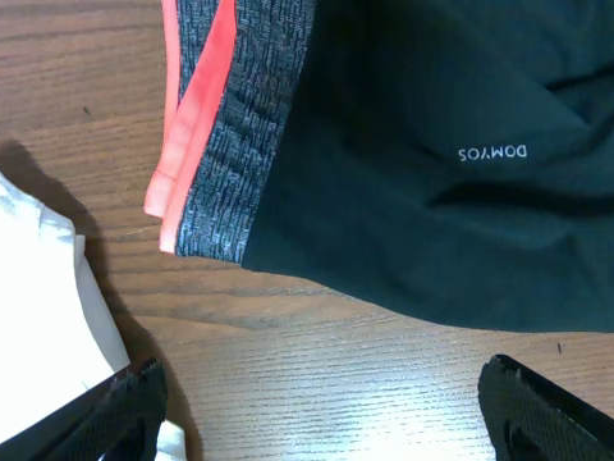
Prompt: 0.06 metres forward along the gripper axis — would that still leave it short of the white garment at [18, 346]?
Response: yep

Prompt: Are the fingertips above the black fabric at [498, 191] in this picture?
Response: nope

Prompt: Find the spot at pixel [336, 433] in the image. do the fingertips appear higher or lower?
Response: higher

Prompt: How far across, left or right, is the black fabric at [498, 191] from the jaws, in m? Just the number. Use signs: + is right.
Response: 0.101

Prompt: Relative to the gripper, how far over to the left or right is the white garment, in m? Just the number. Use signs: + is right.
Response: -0.160

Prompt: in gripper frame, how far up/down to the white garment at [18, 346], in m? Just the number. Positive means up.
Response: -0.078

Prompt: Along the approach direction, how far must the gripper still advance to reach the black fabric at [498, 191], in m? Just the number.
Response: 0.155

